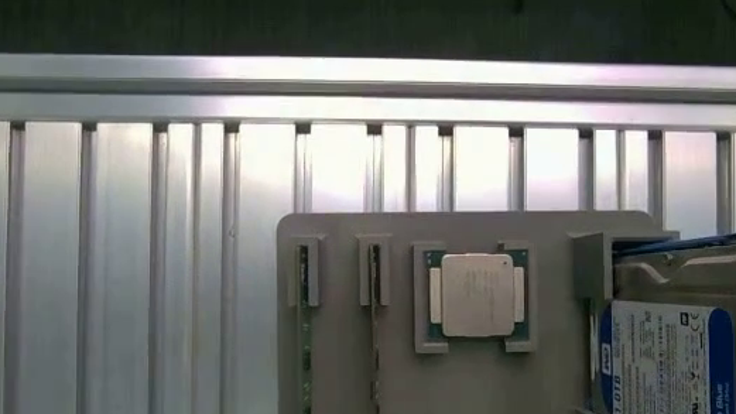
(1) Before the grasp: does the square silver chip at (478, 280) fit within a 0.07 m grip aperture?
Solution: Yes
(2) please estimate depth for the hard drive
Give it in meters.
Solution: 0.200
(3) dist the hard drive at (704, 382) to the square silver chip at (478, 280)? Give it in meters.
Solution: 0.115
